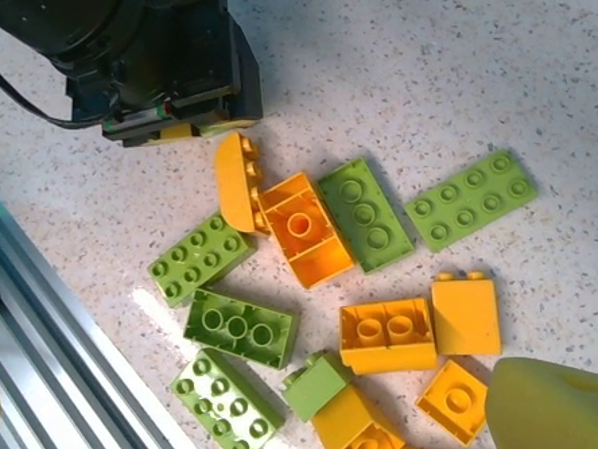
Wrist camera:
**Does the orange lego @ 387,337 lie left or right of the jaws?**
right

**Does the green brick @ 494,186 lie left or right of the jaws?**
right

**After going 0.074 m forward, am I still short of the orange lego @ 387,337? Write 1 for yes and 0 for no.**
1

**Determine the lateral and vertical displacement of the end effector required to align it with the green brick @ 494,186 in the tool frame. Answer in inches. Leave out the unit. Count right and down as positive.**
[5.6, 2.2]

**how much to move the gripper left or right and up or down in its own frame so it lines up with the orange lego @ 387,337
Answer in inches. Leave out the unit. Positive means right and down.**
[3.2, 4.9]

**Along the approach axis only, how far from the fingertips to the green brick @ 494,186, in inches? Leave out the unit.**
7.6

